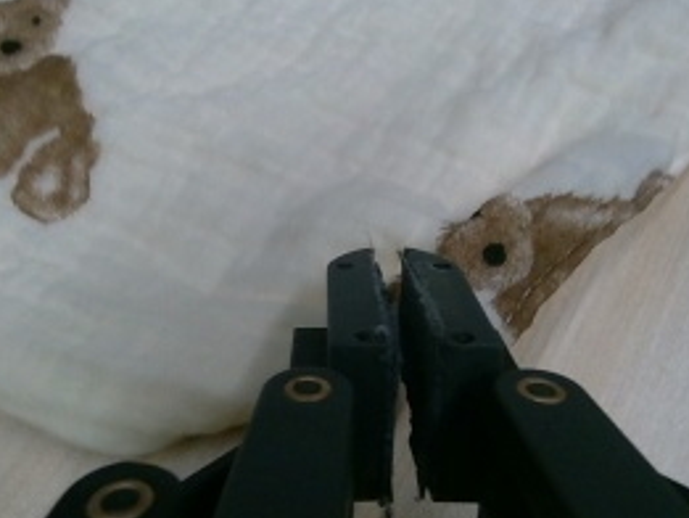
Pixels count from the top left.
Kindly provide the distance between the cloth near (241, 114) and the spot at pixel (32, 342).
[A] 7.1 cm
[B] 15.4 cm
A

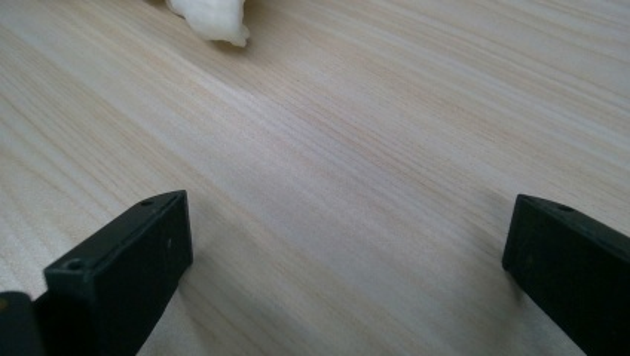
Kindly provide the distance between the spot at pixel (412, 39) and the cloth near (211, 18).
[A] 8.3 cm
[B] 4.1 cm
A

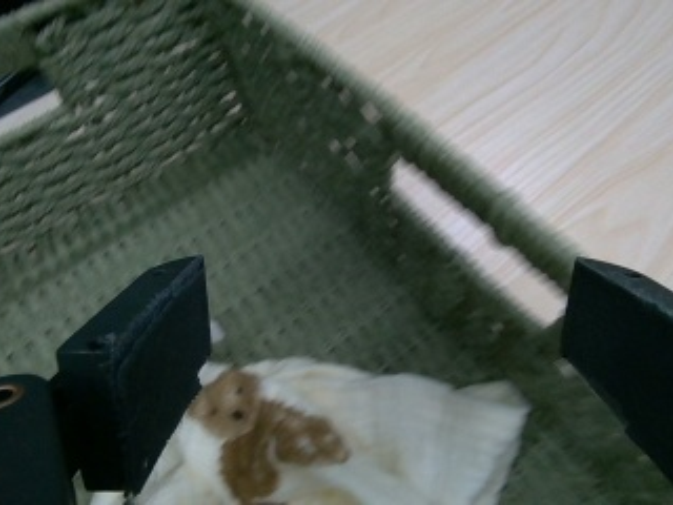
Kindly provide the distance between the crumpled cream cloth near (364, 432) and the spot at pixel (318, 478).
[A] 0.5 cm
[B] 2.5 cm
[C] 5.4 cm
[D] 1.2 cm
B

